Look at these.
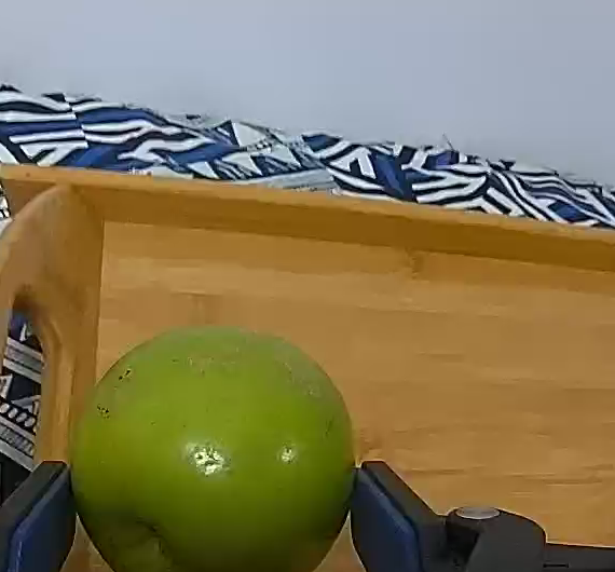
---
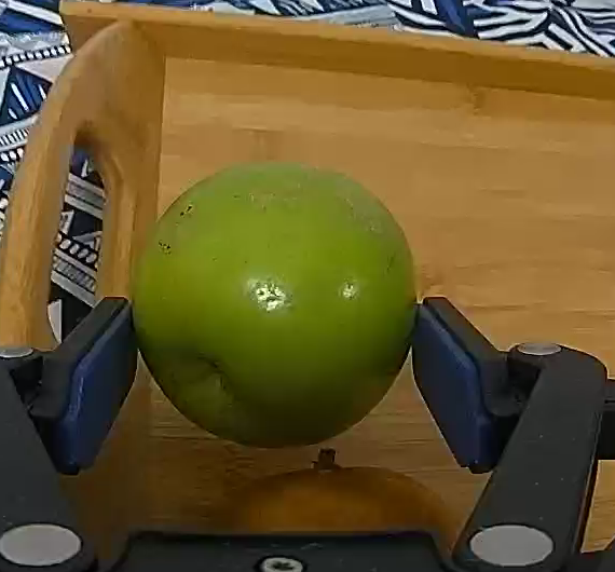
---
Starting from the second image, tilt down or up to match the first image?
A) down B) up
B)
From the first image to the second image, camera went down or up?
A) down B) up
A)
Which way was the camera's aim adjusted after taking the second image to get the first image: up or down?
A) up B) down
A)
